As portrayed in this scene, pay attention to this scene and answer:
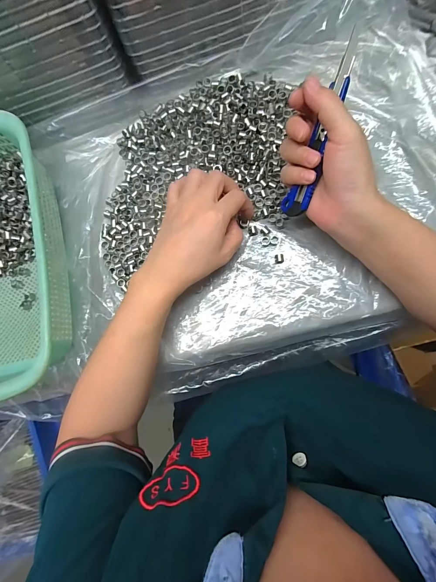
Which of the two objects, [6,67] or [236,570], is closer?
[236,570]

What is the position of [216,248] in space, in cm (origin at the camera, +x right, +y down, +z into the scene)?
(-0.2, -4.1, 25.7)

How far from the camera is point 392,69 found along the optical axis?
0.293 m

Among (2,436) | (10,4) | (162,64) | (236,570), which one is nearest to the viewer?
(236,570)

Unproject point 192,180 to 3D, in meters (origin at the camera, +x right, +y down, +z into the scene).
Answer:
(-0.025, -0.110, 0.266)

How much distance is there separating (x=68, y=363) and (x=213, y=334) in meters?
0.180

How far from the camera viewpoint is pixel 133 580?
0.158 meters

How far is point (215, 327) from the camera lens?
1.016ft

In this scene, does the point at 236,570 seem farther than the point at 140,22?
No

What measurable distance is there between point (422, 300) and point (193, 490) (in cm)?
26.0

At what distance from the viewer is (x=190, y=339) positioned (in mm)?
311

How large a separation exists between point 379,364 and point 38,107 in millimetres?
865

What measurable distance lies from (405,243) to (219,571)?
254 mm

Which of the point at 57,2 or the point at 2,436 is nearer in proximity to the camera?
the point at 57,2

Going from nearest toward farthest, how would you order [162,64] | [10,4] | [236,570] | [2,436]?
[236,570] → [10,4] → [162,64] → [2,436]

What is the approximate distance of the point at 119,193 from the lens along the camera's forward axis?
332 mm

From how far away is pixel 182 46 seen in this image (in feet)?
0.958

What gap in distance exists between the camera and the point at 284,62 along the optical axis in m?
0.312

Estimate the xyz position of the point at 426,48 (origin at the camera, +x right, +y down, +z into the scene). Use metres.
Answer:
(0.231, -0.269, 0.296)

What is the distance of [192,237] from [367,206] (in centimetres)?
15.3

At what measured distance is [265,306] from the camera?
1.004ft

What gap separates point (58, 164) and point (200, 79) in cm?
20.7

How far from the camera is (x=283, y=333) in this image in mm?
301
